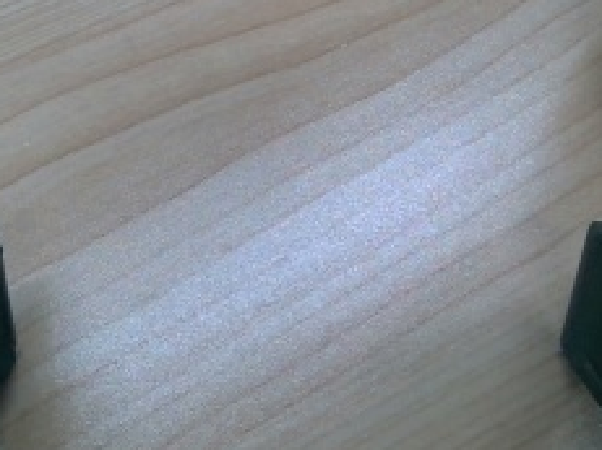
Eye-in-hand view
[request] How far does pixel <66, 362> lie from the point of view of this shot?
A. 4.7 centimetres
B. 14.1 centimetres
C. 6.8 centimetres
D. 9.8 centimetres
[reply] D. 9.8 centimetres
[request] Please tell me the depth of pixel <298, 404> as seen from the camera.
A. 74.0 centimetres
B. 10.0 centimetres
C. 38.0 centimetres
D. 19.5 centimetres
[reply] B. 10.0 centimetres
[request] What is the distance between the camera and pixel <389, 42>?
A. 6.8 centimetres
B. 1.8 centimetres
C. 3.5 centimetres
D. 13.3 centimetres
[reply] D. 13.3 centimetres
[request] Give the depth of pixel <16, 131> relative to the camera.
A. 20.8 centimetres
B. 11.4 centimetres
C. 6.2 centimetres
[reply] B. 11.4 centimetres
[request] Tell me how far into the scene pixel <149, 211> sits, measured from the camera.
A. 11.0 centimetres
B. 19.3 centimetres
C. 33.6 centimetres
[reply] A. 11.0 centimetres
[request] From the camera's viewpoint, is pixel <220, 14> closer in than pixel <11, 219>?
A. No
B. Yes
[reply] A. No
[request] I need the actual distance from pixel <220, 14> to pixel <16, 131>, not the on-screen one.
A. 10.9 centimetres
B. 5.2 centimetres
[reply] B. 5.2 centimetres
